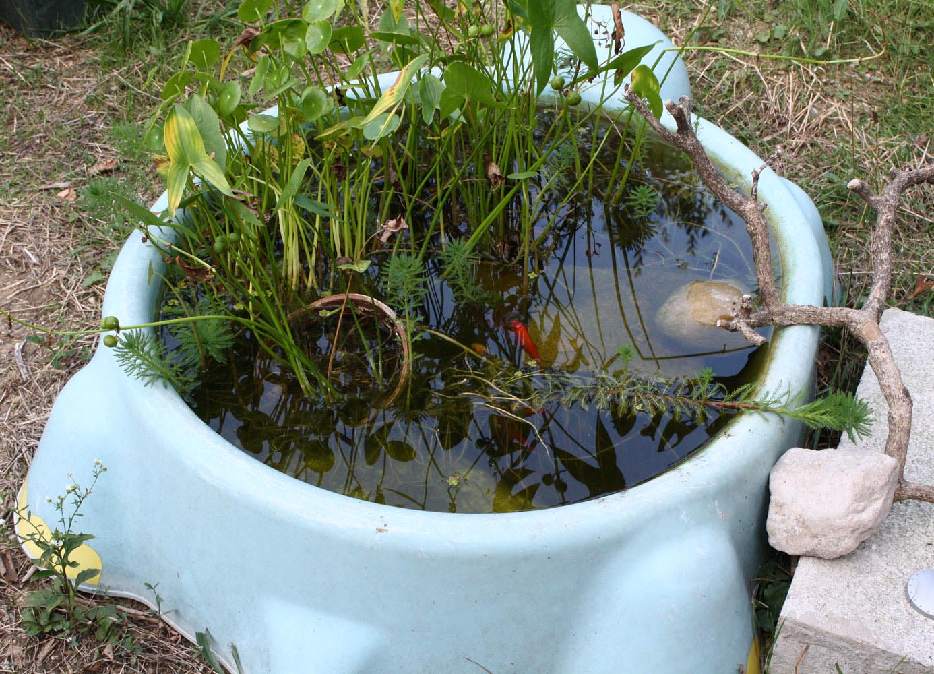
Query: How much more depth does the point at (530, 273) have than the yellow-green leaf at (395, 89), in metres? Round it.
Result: 0.4 m
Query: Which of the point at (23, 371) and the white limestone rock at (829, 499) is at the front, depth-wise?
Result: the white limestone rock at (829, 499)
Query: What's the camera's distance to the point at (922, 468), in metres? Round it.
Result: 1.9 m
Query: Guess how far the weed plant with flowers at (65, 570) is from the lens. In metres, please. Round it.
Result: 1.9 m
